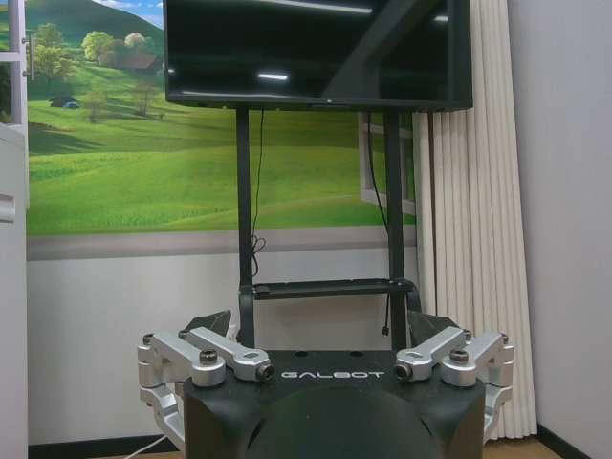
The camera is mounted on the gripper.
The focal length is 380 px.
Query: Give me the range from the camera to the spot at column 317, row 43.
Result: Approximately 1125 millimetres.
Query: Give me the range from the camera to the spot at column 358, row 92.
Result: Approximately 1145 millimetres.
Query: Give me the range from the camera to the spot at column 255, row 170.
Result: Approximately 1343 millimetres.
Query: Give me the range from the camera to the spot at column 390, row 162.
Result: Approximately 1284 millimetres.
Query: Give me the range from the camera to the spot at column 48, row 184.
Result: Approximately 1270 millimetres.
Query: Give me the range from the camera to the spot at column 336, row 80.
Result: Approximately 1135 millimetres.
